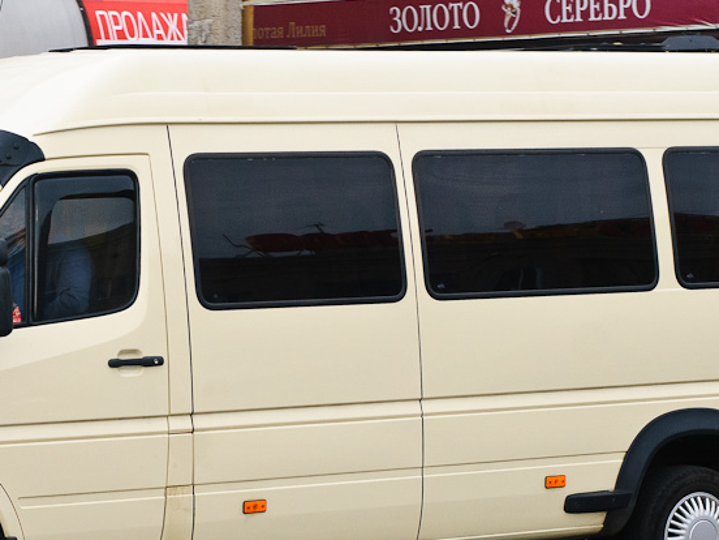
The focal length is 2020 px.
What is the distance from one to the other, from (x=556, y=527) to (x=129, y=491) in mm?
2094

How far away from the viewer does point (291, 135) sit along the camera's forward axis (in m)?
8.44

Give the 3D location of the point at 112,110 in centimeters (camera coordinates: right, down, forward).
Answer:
(-98, -64, 800)

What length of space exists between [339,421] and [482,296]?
0.92 metres

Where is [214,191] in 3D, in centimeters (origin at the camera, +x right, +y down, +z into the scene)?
(-59, -32, 820)

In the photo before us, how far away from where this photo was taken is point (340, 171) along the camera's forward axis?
8535 millimetres

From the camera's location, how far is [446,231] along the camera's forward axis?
346 inches

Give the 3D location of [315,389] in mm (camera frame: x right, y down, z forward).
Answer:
(-179, 490, 8290)

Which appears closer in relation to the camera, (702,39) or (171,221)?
(171,221)

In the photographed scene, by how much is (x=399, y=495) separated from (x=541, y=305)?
1.09m

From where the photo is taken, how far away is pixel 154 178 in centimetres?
806

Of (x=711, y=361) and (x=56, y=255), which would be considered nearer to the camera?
(x=56, y=255)

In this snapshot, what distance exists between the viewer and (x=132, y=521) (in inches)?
310

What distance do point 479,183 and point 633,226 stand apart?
2.76ft

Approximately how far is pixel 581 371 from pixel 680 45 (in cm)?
253

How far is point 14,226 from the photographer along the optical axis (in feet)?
25.5

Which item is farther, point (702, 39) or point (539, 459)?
point (702, 39)

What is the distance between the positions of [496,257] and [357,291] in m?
0.76

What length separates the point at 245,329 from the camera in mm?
8129

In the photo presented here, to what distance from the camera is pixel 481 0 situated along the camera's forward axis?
23.8m

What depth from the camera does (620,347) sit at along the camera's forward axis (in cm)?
911
